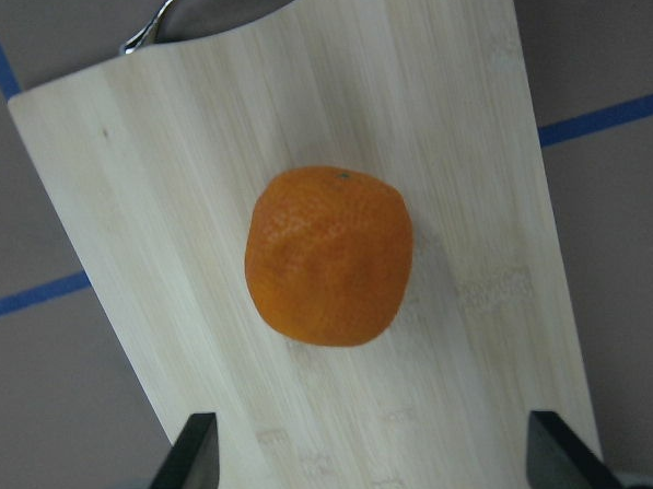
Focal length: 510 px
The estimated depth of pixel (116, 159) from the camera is 0.253 metres.
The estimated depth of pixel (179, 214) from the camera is 0.259 metres.
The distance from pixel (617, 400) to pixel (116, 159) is 0.299 metres.
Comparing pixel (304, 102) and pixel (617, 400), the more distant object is pixel (617, 400).
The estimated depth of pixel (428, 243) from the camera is 0.252 metres.
